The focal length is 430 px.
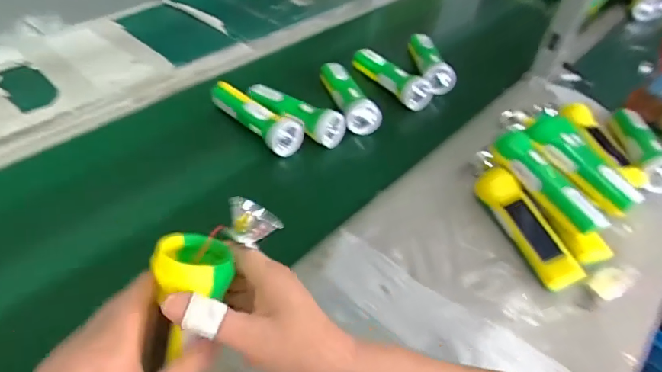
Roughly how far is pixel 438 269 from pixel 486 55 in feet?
3.158

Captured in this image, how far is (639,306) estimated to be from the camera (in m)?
0.484

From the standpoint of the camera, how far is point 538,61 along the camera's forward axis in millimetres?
816

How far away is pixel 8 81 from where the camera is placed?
72.2cm

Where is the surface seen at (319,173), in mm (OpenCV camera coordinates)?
(-16, -19, 648)

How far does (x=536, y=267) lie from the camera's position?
50.7cm

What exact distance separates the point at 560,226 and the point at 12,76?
86.9cm

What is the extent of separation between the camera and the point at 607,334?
47.3 centimetres

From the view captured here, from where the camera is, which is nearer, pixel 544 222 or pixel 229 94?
pixel 544 222

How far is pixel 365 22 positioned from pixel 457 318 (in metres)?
0.804

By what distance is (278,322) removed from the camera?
0.929ft

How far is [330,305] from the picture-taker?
1.551ft

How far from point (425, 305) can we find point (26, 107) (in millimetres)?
666

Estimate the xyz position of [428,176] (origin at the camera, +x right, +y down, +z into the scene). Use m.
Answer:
(0.137, -0.013, 0.615)

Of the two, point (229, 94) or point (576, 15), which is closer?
point (229, 94)

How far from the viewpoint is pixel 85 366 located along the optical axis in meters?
0.238

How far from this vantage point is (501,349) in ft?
1.488

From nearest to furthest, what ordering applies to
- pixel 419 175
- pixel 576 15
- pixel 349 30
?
pixel 419 175
pixel 576 15
pixel 349 30

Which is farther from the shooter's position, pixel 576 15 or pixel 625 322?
pixel 576 15

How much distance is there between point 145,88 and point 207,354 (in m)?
0.574

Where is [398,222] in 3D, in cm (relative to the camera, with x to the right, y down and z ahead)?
(8.6, 4.6, 55.1)

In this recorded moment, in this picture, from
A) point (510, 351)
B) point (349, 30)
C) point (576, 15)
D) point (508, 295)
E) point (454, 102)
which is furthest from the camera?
point (454, 102)

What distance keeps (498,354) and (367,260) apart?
0.554 feet
